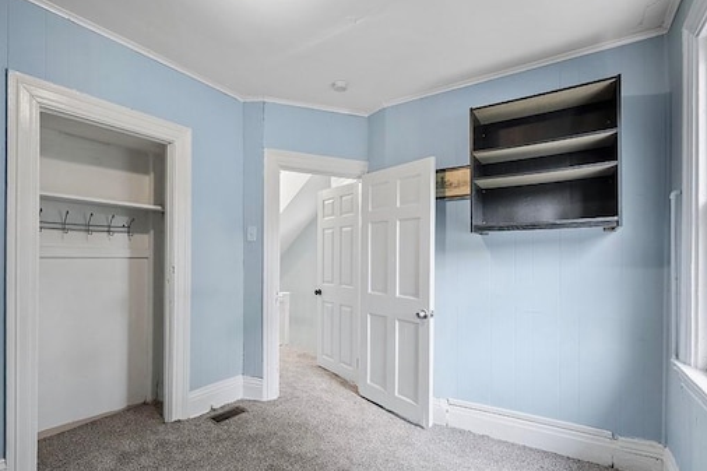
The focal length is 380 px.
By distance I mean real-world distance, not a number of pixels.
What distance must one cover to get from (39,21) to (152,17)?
0.55 metres

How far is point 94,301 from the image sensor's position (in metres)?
2.63

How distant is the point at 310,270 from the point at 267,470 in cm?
302

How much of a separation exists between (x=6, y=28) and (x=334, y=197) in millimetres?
2754

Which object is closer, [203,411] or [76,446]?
[76,446]

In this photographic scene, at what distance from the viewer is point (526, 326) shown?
8.40ft

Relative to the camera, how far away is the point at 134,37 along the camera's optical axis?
7.37 ft

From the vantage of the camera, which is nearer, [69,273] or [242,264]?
[69,273]

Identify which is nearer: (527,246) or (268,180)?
(527,246)

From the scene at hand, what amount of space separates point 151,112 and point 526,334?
283 centimetres

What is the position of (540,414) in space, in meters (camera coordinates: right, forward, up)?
(1.17, 2.48, -1.14)

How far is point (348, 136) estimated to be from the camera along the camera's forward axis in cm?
340

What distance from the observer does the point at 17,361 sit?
5.66ft

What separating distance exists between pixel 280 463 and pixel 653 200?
253cm

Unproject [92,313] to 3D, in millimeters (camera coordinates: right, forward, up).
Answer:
(-1899, 2620, -569)

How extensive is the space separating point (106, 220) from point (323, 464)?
7.47ft

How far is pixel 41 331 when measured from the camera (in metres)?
2.34

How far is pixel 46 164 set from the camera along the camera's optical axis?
7.98 feet

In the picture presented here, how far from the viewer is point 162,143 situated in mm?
2588

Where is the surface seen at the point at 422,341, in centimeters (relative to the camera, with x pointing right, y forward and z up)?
(47, 268, -74)

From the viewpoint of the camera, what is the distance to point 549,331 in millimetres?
2490
